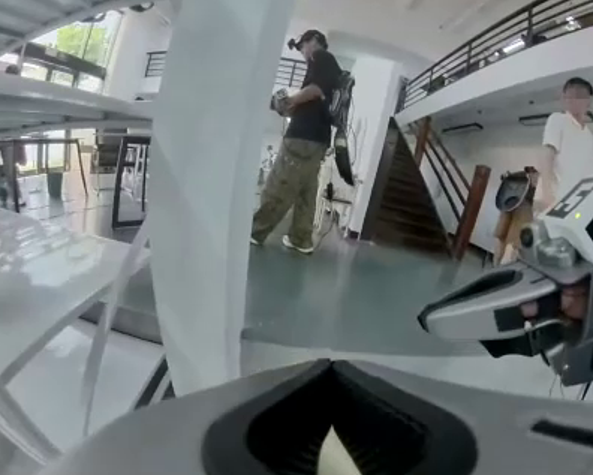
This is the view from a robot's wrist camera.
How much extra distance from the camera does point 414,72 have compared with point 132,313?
Point 414,72 is 4.28 m farther back.

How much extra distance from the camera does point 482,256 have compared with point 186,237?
Point 482,256 is 2.52 m farther back.

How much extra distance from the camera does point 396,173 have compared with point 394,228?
Point 396,173 is 0.88 m farther back.

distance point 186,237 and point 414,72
I'd say 7.44 m.

